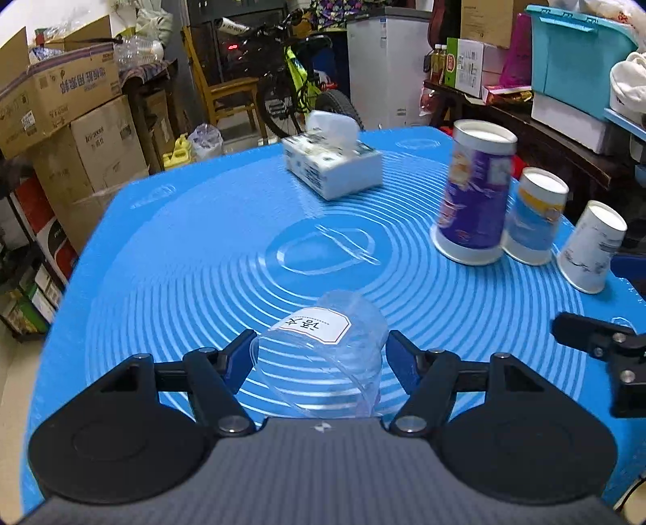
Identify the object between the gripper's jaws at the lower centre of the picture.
A clear plastic cup

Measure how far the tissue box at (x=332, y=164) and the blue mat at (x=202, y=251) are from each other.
Approximately 18.2 centimetres.

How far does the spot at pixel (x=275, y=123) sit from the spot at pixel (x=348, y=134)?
Approximately 157.0 centimetres.

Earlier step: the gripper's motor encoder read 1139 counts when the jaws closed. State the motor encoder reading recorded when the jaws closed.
The motor encoder read 1139 counts.

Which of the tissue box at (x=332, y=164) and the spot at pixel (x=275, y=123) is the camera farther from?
The spot at pixel (x=275, y=123).

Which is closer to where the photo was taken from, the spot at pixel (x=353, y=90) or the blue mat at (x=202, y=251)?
The blue mat at (x=202, y=251).

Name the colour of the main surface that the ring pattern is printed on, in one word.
Blue

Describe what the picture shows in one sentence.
A black gripper holds a clear plastic cup over a blue table, with a tissue box and three paper cups or tubs on it and boxes and a bicycle in the background.

